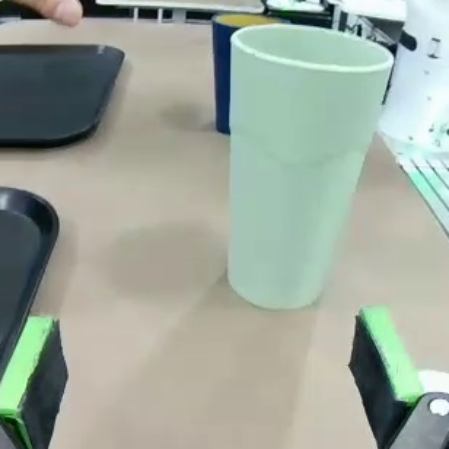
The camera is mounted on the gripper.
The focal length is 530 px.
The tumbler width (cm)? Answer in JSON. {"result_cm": 7.3}
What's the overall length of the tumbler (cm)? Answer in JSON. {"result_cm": 17.3}
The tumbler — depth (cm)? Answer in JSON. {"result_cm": 26.5}
